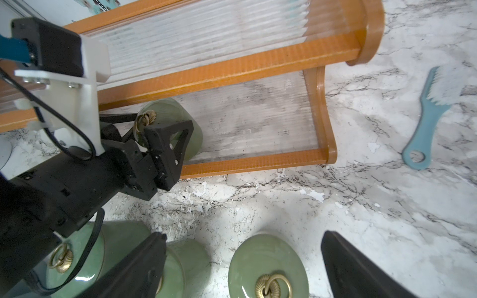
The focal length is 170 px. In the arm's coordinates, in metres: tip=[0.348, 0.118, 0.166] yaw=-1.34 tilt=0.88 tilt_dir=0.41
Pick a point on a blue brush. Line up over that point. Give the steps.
Blue brush: at (425, 113)
Spot straight below the gripper: (257, 234)
Gap right in the picture ≈ 0.240 m
Gap up in the picture ≈ 0.148 m
Picture right, in the arm's axes = (cos(yaw), sin(yaw)) = (cos(-1.34), sin(-1.34)) = (0.229, -0.973)
Picture up, in the arm's axes = (-sin(yaw), cos(yaw)) = (0.973, 0.229)
Move = gap right · picture right + gap up · picture up = 0.240 · (0.229, -0.973) + 0.148 · (0.973, 0.229) = (0.199, -0.200) m
Goal = tip + move = (0.348, 0.118) + (0.199, -0.200) = (0.547, -0.082) m
Length of the move = √(0.199² + (-0.200)²) = 0.282 m
Lined up before moving (within 0.02 m)? 0.282 ≥ 0.02, so no
